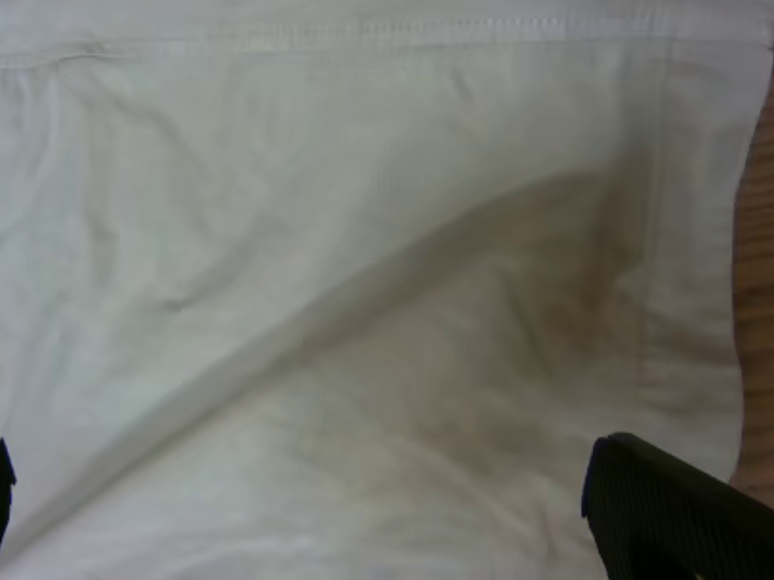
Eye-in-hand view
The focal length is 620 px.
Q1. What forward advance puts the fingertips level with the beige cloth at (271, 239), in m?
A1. About 0.147 m along the axis.

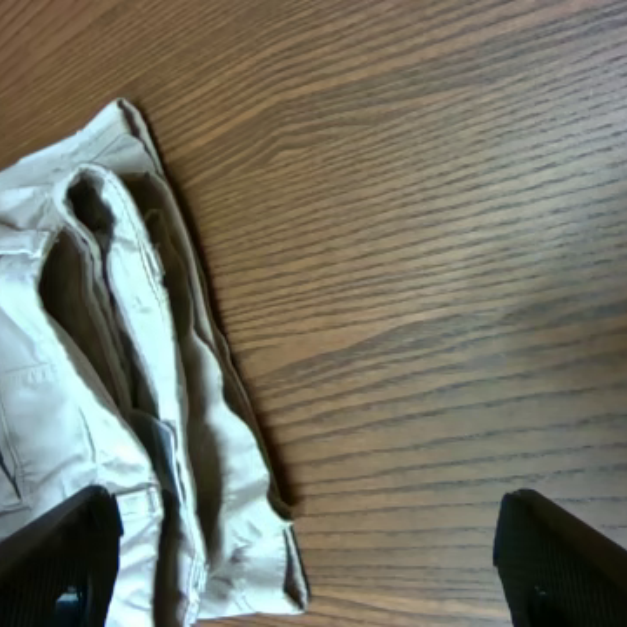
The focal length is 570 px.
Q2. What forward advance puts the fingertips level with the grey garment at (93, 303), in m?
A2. About 0.179 m along the axis.

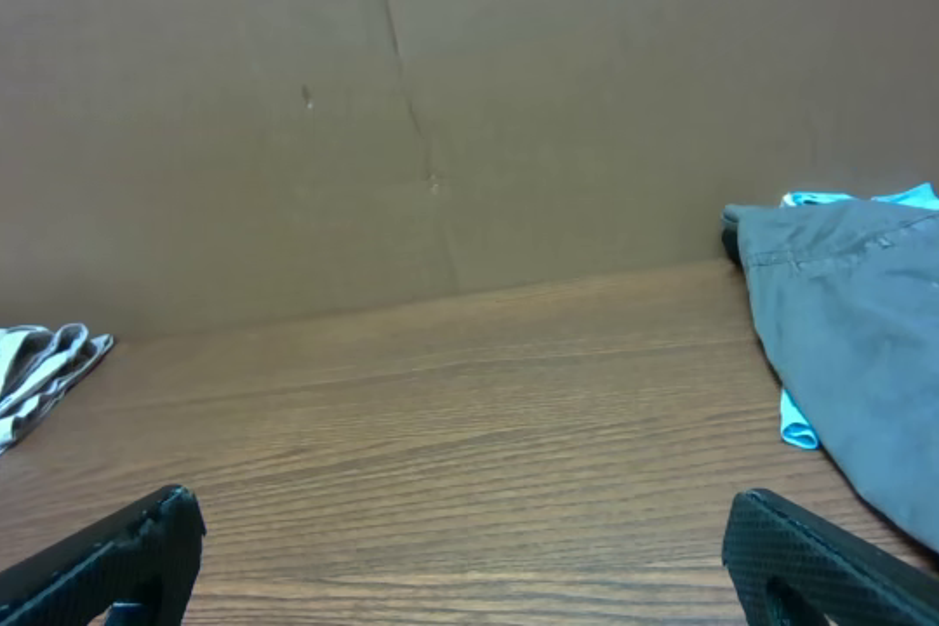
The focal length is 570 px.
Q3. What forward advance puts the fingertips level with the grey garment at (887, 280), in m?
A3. About 0.301 m along the axis.

